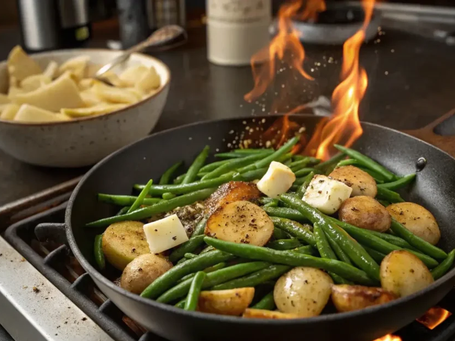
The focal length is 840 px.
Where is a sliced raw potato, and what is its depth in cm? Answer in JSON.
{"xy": [53, 95], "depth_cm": 71.9}
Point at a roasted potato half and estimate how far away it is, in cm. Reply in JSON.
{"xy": [240, 223], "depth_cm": 53.5}
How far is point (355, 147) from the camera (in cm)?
67.6
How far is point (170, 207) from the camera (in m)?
0.597
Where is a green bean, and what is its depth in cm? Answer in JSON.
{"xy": [290, 258], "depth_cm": 51.0}
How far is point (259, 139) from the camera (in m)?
0.692
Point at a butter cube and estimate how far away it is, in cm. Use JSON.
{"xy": [326, 194], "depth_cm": 56.0}
